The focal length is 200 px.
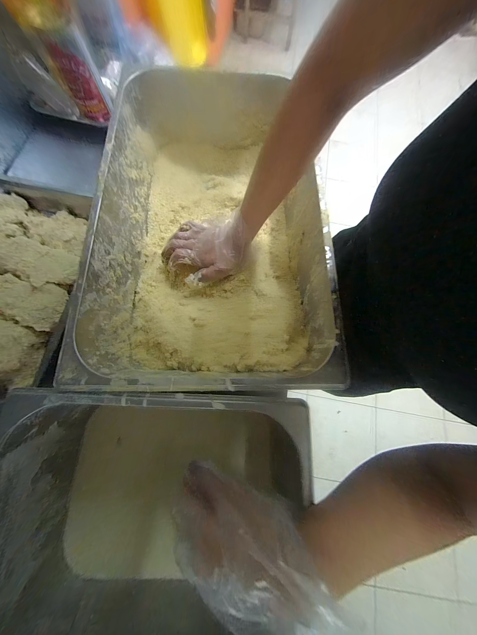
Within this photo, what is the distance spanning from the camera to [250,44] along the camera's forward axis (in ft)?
5.64

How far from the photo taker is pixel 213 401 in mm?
219

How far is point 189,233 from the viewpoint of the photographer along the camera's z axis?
36.3 cm

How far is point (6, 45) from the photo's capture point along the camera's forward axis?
379 millimetres

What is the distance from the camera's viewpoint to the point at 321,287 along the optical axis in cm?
27.5

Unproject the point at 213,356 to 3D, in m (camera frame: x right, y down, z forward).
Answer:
(-0.036, 0.058, 0.298)

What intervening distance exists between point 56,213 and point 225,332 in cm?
42.3

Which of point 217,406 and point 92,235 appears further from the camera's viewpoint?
point 92,235

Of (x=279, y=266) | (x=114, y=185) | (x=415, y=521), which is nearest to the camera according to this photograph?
(x=415, y=521)

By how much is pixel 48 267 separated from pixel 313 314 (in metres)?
0.46

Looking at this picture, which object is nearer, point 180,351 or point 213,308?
point 180,351

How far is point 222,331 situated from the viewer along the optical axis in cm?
32.4

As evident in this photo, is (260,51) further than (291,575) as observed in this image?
Yes

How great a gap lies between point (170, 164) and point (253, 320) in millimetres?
391

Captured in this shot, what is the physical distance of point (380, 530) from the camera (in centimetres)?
18.7

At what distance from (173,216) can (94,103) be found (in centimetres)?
31.2

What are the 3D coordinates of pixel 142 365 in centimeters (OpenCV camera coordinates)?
(-14.8, 7.4, 31.4)

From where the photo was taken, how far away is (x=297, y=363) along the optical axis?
28.4 cm

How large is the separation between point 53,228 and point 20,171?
20.6 cm

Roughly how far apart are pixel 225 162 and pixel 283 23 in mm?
2425

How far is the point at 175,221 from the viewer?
0.43 meters

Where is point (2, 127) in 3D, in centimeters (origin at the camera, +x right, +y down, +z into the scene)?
(-49.0, -39.6, 42.2)

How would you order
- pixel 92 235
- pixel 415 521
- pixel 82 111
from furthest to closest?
pixel 82 111
pixel 92 235
pixel 415 521
